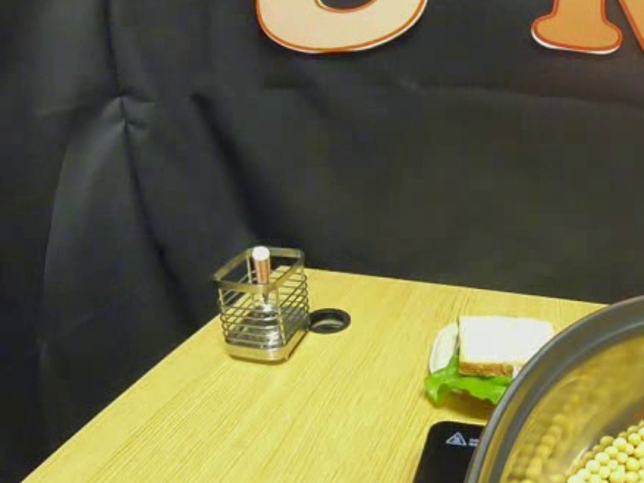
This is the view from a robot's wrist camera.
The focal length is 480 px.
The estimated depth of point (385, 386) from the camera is 44.0 centimetres.
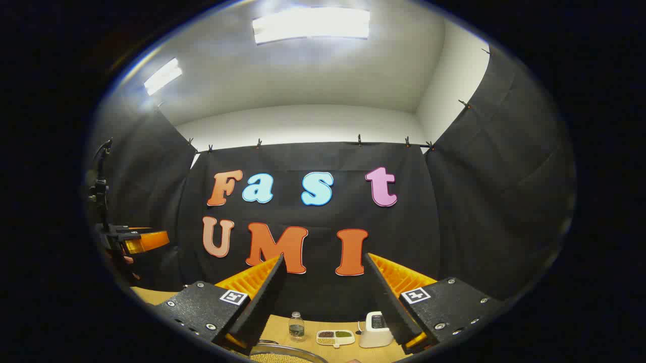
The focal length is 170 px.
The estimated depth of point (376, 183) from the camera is 99.2 centimetres.
